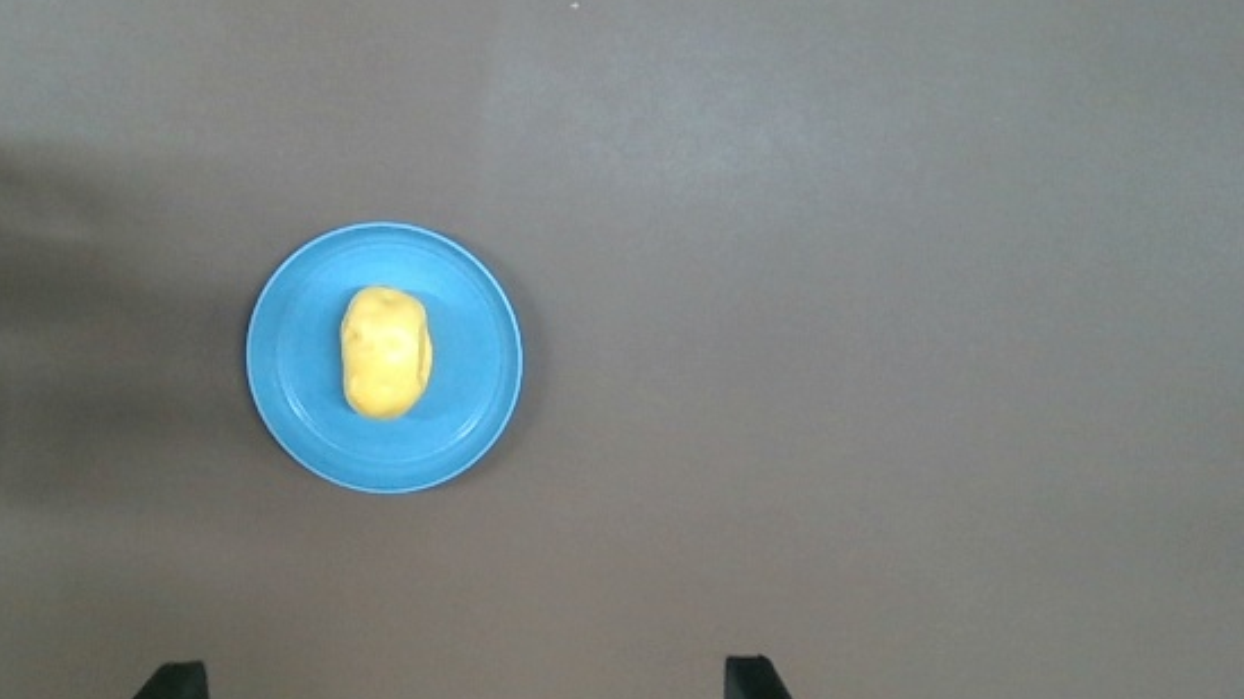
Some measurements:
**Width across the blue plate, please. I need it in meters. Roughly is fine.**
about 0.20 metres

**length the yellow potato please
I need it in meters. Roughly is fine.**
about 0.09 metres

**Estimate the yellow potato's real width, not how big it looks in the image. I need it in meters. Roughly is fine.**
about 0.06 metres

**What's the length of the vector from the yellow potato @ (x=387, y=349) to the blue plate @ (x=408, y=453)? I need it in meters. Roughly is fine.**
about 0.10 metres

